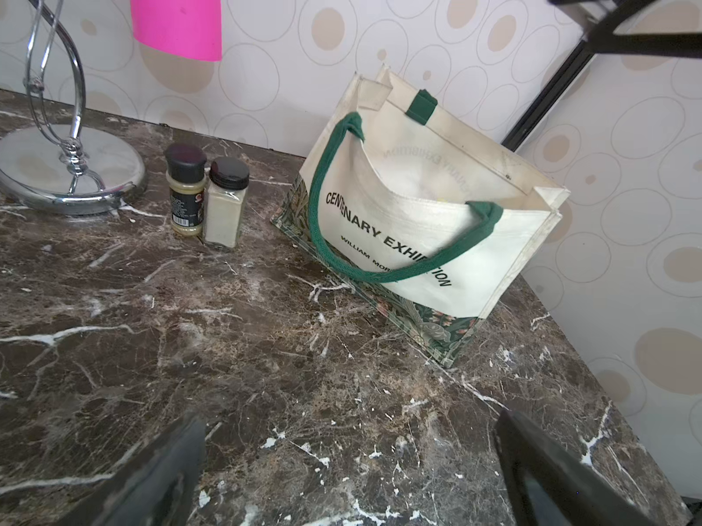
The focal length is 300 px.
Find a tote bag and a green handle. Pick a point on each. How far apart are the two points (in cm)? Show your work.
Tote bag: pixel (424, 212), depth ~ 26.5 cm
Green handle: pixel (488, 211), depth ~ 26.1 cm
Gap across the image ~ 5.6 cm
Depth gap = 26.5 - 26.1 = 0.4 cm
Distance = sqrt(gap across the image**2 + depth gap**2) = sqrt(5.6**2 + 0.4**2) = 5.6 cm
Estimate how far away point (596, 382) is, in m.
0.543
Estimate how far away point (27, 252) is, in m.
0.297
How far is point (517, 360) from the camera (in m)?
0.492
